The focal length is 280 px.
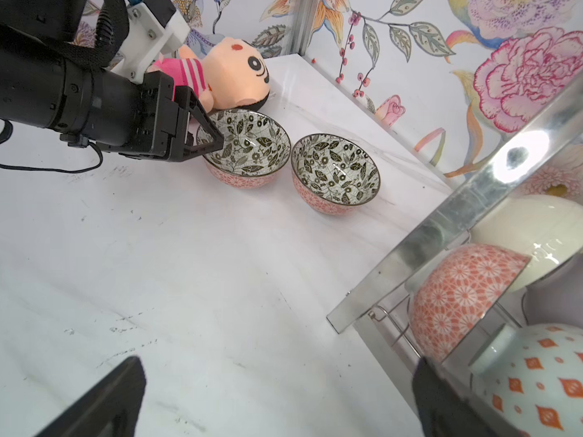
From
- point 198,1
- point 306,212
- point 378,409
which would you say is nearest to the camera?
point 378,409

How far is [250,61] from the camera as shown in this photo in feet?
1.283

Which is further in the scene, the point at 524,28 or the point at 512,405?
the point at 524,28

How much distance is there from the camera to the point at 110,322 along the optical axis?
0.246 metres

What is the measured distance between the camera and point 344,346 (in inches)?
11.30

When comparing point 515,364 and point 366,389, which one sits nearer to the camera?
point 515,364

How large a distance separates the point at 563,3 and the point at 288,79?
1.292 feet

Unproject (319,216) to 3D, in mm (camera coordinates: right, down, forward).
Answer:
(36, -3, 375)

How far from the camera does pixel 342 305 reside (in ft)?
0.869

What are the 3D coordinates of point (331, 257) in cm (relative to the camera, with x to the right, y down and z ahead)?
(4.8, 4.4, 34.3)

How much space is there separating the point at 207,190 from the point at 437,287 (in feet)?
0.897

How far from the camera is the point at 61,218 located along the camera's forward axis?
288 mm

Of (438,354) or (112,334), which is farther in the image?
(112,334)

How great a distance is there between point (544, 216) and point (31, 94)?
0.419 metres

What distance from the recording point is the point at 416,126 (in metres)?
0.534

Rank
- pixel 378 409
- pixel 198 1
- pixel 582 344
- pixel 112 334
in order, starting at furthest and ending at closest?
1. pixel 198 1
2. pixel 378 409
3. pixel 112 334
4. pixel 582 344

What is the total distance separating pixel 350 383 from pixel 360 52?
1.827 feet

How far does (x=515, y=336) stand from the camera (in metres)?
0.225

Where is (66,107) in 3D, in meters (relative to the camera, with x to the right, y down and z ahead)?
(-0.159, -0.073, 0.185)

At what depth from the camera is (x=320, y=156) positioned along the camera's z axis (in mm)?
397

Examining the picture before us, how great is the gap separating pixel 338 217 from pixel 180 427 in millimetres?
274

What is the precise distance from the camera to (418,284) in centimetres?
24.7

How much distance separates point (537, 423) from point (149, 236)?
351mm
